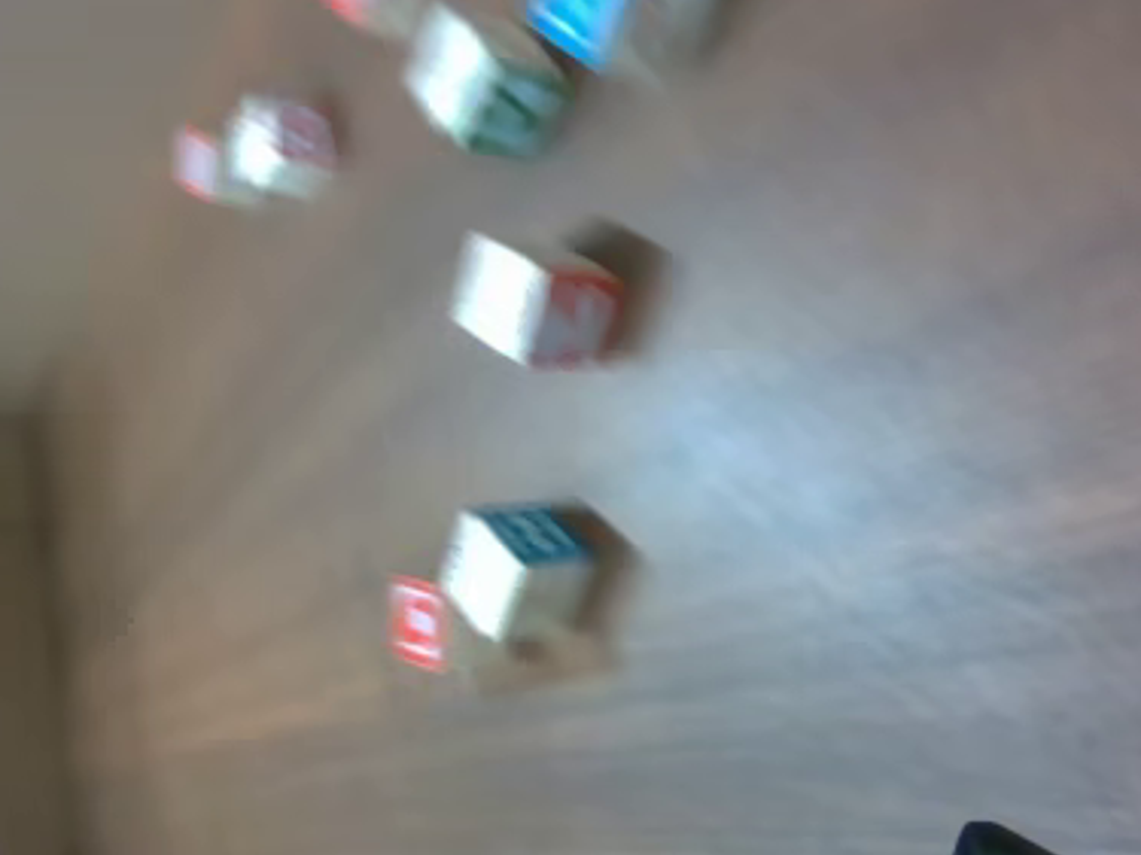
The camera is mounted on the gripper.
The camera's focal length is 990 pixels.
### I need the width of the red-faced cube at <533, 305>.
Approximately 32 millimeters

### Tell me the actual length of the red-faced cube at <533, 305>.
Approximately 49 millimeters

